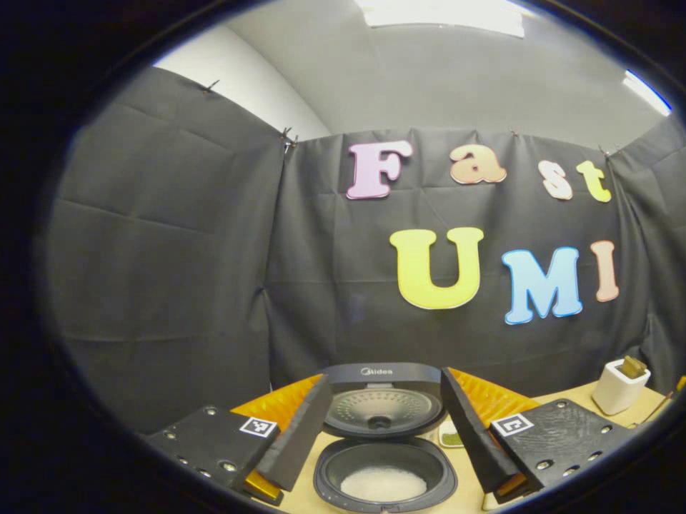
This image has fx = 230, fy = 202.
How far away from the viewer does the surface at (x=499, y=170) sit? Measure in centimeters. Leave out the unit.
74.3

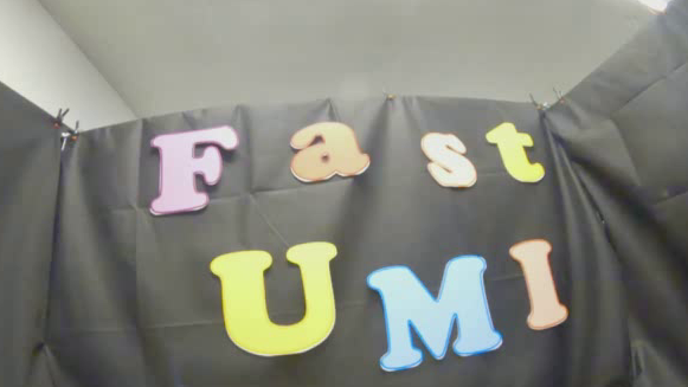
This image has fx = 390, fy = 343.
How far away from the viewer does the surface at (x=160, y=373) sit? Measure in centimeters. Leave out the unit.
79.5

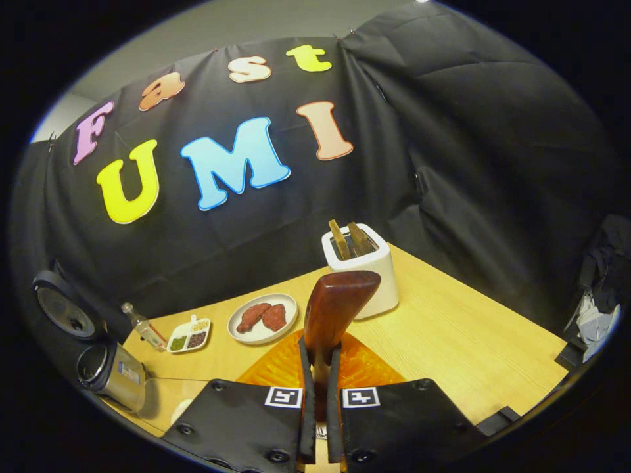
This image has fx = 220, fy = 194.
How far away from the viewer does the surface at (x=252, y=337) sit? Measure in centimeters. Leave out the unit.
45.5

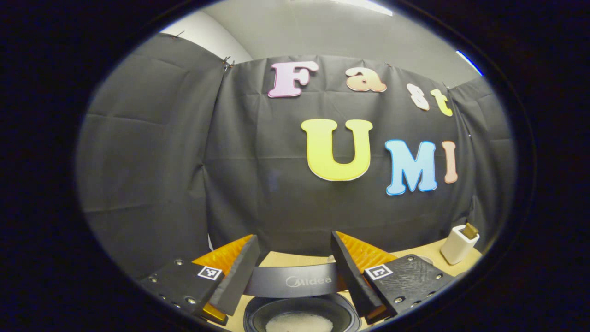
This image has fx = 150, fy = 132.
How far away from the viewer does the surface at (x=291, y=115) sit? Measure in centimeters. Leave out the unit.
68.9

